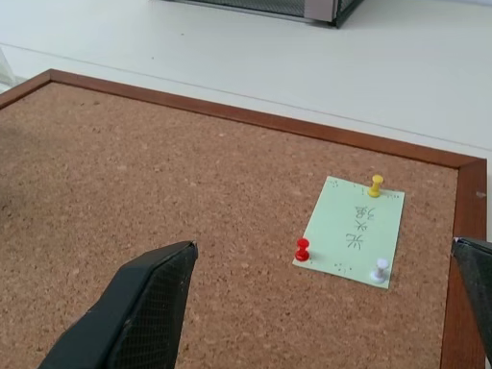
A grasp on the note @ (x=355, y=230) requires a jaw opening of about 5 centimeters.
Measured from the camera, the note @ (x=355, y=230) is 22 centimeters away.
